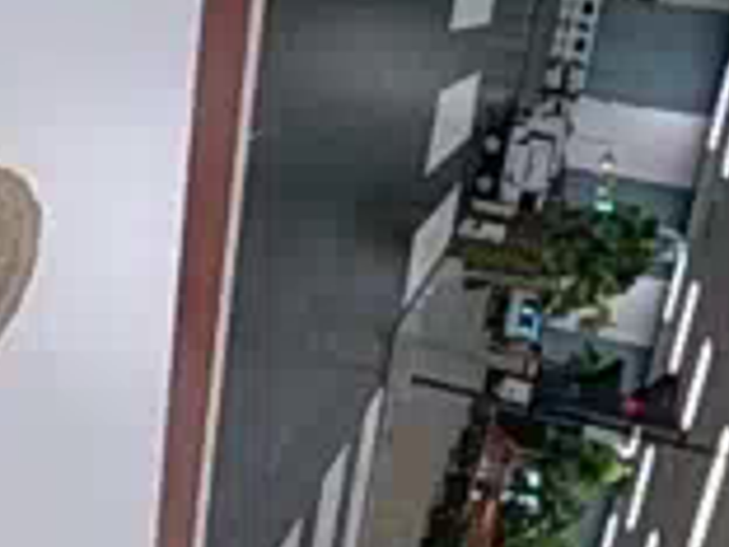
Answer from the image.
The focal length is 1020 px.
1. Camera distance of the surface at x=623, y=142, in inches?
549.3 in
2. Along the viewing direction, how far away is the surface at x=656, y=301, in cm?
1314.4 cm
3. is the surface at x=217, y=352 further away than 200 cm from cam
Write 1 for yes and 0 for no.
1
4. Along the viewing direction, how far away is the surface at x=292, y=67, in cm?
350.3 cm
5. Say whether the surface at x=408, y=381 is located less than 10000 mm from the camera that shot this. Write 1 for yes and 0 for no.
1
